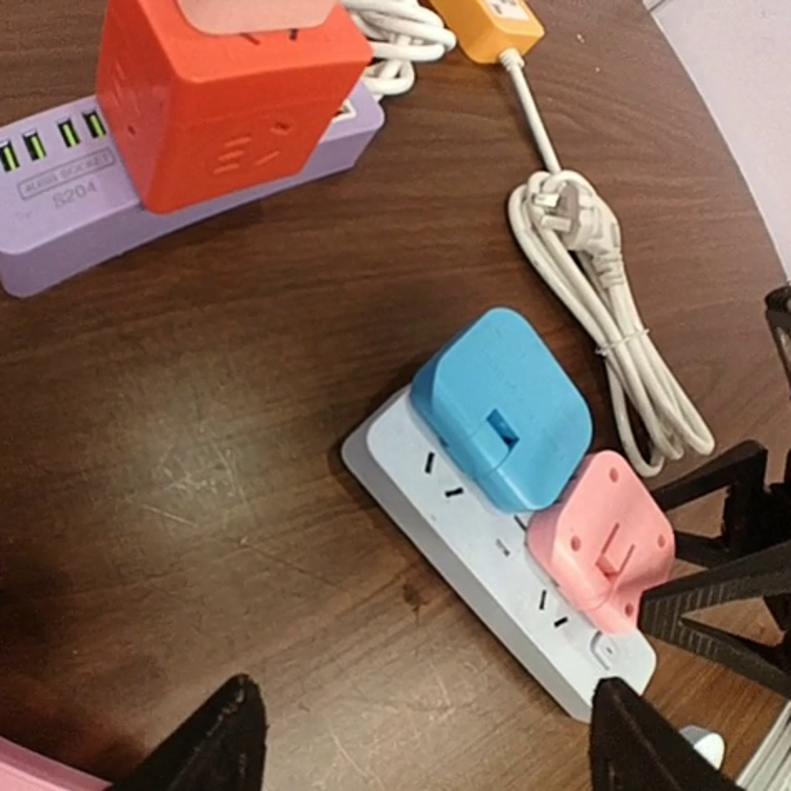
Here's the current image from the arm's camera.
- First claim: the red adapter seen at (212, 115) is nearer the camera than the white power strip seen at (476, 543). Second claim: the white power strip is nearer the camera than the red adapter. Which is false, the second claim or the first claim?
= the second claim
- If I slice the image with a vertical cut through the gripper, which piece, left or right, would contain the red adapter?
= left
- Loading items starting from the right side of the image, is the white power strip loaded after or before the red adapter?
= before
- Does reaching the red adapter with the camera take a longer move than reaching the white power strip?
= no
